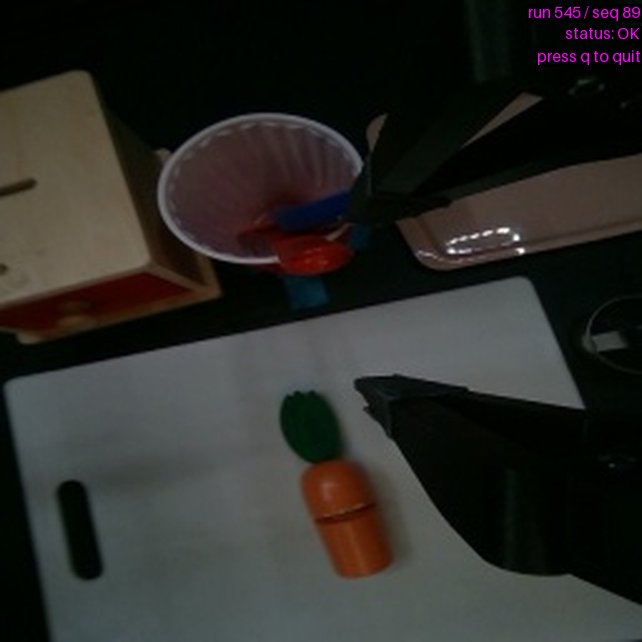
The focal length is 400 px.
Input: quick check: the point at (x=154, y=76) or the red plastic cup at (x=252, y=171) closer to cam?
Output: The red plastic cup at (x=252, y=171).
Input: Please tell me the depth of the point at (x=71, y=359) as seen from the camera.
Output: 362 mm, roughly.
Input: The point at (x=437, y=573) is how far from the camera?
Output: About 296 mm.
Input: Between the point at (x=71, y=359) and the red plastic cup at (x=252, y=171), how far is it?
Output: Approximately 210 mm.
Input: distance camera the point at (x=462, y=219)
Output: That's 340 mm.
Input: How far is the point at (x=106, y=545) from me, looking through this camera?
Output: It's roughly 329 mm from the lens.
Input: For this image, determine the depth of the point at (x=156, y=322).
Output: The depth is 360 mm.
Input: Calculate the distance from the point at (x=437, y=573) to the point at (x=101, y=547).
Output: Approximately 208 mm.
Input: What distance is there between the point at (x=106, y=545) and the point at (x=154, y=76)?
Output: About 448 mm.
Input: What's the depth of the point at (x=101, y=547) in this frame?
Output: Depth: 329 mm.
